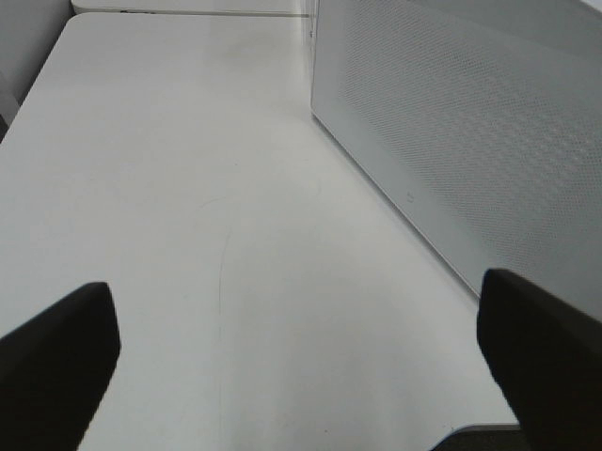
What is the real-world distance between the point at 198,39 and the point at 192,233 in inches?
13.49

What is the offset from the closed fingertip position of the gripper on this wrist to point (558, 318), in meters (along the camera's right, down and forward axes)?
(0.051, -0.009, -0.028)

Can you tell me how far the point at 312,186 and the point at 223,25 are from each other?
0.340 metres

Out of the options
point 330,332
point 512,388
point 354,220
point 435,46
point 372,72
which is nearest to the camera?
point 512,388

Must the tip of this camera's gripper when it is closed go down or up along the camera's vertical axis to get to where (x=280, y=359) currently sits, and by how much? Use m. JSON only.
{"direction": "down", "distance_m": 0.089}

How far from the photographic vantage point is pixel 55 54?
62.9cm

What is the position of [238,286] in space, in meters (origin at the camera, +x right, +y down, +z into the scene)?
(-0.053, 0.071, 0.403)

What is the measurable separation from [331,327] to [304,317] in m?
0.024

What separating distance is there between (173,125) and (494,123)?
35.9cm

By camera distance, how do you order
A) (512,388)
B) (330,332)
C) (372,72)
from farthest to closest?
(372,72) → (330,332) → (512,388)

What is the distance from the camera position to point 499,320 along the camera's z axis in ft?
0.366

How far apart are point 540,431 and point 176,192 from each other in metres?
0.418

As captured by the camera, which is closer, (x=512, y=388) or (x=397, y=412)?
(x=512, y=388)

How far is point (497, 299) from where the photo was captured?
0.368 ft

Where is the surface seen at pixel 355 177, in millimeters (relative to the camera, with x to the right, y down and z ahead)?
(59, -30, 493)

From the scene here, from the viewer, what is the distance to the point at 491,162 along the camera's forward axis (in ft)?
1.082

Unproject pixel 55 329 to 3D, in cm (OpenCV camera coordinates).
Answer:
(-4.9, 2.5, 9.4)

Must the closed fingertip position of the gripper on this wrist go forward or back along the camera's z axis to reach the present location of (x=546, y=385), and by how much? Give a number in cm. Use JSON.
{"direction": "back", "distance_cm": 2.6}

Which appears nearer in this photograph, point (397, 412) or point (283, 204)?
point (397, 412)

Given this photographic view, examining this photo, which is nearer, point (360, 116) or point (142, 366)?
point (142, 366)

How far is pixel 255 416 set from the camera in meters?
0.335

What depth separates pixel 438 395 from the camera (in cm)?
34.9

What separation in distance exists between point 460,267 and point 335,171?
0.540ft

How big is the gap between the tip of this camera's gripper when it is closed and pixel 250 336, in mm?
266

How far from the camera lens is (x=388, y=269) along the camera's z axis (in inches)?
16.48

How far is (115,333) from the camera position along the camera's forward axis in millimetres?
122

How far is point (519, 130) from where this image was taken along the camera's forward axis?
0.982 feet
